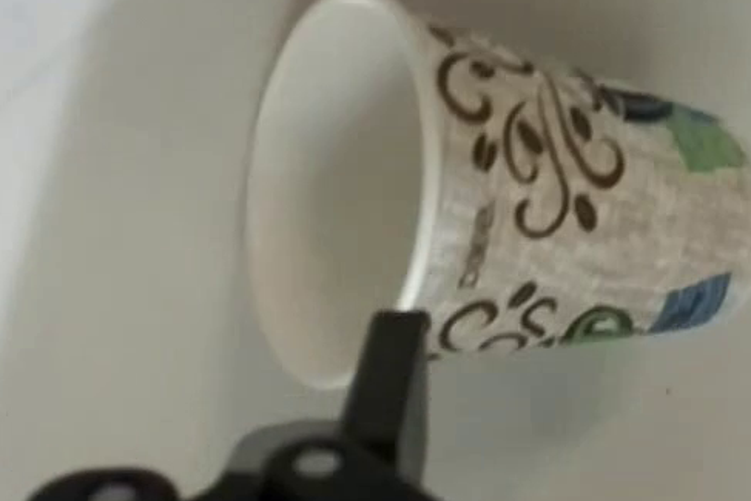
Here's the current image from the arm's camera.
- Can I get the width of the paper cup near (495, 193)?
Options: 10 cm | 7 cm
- 7 cm
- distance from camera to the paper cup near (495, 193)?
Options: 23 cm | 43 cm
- 23 cm
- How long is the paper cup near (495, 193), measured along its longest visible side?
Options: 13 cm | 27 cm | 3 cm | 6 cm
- 13 cm
